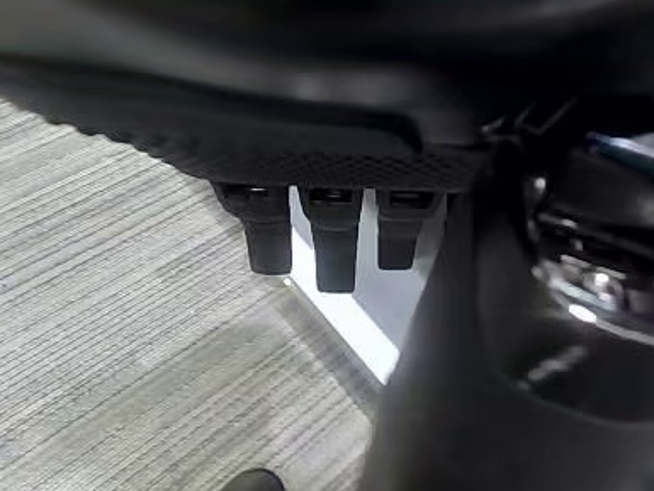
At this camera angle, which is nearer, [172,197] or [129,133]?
[129,133]

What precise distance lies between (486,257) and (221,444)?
0.551 metres

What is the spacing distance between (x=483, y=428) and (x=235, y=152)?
48 mm

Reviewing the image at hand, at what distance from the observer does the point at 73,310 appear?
584 millimetres

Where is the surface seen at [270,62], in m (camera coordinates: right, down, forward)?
(-0.005, -0.018, 0.054)

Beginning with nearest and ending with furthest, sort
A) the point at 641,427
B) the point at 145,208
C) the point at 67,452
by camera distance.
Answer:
1. the point at 641,427
2. the point at 67,452
3. the point at 145,208

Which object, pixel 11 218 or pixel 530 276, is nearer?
pixel 530 276

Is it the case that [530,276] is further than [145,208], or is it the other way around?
[145,208]

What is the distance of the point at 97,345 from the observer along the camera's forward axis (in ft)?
1.879

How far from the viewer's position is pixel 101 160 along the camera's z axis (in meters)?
0.649

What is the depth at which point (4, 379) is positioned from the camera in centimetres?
55.4

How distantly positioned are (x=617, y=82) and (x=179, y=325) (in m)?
0.580

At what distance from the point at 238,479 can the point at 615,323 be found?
54.3 centimetres

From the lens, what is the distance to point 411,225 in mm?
138

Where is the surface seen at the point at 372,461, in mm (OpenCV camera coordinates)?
(7, 32, 74)

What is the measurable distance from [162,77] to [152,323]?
0.566m

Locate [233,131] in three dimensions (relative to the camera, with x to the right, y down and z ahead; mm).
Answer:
(-11, -13, 64)

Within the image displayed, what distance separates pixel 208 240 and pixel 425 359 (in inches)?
23.21

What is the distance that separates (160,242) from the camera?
62.1 centimetres

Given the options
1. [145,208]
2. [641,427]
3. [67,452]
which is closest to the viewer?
[641,427]

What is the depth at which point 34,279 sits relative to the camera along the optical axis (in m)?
0.591

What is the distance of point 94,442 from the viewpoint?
0.539 metres

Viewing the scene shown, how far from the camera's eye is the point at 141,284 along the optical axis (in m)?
0.600
